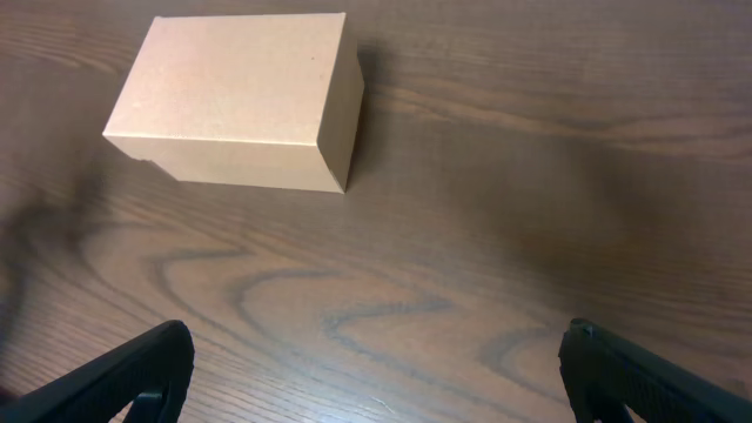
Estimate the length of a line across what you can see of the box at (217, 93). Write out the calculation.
True span ≈ 21.1 cm
Opposite edges: (125, 86), (359, 104)
Apparent span = √((359 − 125)² + (104 − 86)²) = 235 px
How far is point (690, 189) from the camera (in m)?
0.33
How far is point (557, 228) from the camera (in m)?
0.34
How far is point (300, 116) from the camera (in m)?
0.29
